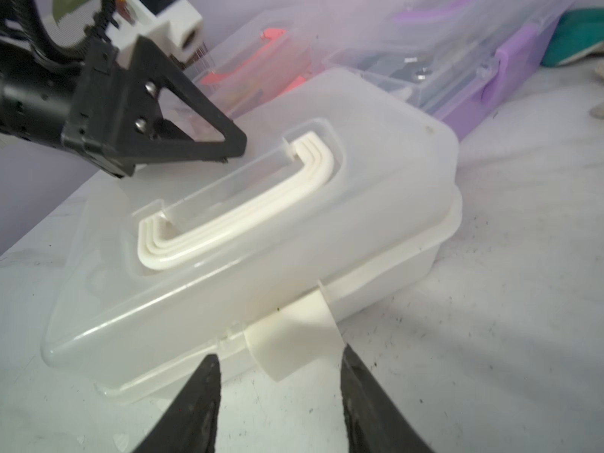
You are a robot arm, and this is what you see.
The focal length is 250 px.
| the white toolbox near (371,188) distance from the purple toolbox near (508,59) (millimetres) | 233 |
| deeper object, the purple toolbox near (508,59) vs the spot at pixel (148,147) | purple toolbox near (508,59) |
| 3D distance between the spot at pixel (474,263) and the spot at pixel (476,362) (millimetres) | 76 |
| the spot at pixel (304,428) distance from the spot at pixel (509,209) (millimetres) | 253 |
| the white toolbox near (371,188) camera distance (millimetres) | 129 |
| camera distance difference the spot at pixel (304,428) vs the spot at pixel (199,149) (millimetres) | 31 |
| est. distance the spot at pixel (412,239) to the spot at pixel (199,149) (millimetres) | 148 |
